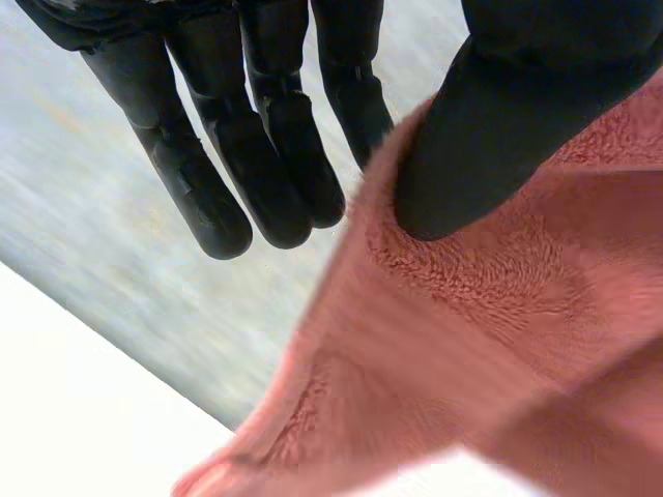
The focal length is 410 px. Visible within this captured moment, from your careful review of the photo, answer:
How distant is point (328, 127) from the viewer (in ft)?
2.130

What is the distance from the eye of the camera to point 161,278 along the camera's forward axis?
2.083 ft

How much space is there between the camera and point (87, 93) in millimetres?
592

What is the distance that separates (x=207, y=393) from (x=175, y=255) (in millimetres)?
234

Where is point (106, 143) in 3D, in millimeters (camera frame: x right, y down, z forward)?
(-338, -162, 603)

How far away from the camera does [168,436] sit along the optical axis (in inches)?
21.71

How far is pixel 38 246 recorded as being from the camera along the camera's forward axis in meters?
0.610

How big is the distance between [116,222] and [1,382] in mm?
260

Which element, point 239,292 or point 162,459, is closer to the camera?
point 162,459

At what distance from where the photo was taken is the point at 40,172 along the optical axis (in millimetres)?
598

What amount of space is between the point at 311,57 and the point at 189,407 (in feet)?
1.901

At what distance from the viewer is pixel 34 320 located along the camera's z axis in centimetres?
59.7

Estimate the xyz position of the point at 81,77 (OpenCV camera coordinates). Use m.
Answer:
(-0.367, -0.256, 0.589)

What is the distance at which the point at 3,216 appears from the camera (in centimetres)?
60.0

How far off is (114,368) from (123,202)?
0.250 meters

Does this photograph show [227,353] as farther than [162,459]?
Yes

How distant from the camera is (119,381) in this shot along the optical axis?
584mm

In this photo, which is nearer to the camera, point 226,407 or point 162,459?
point 162,459

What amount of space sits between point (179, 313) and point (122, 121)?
0.996 feet

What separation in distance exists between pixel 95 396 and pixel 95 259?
0.661ft

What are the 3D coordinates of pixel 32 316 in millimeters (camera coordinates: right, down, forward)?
(-446, 96, 599)
